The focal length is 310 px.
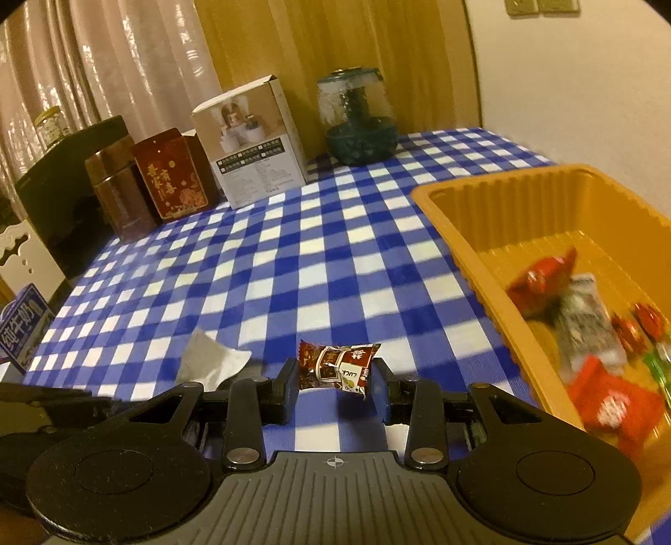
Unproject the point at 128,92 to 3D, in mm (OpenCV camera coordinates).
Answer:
(-969, -932, 1015)

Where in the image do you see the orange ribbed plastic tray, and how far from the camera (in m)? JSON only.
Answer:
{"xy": [470, 218], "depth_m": 0.249}

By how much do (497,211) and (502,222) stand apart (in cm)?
1.3

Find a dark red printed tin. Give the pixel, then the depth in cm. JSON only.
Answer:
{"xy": [174, 176], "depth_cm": 47.1}

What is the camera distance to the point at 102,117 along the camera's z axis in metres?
1.028

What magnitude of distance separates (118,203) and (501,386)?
0.622m

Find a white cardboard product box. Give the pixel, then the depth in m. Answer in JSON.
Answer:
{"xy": [252, 143], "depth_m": 0.425}

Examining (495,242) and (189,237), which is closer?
(495,242)

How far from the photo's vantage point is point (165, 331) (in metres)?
0.291

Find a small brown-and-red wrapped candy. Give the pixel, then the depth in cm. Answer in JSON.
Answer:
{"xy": [336, 367], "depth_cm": 13.9}

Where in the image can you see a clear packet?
(587, 327)

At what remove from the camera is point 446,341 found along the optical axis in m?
0.206

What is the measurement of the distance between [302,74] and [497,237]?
1.504ft

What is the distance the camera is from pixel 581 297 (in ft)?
0.551

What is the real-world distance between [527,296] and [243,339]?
22.0 cm

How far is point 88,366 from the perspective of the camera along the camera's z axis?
27.1 cm

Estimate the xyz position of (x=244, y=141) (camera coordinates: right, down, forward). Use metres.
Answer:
(-0.135, -0.225, 0.423)

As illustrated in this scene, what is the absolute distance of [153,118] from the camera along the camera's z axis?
1.128 m

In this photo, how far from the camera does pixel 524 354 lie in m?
0.113

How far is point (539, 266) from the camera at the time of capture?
0.167 meters

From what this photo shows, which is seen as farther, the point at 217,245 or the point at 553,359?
the point at 217,245

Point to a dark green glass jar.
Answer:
(359, 122)

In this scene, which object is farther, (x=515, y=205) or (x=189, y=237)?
(x=189, y=237)
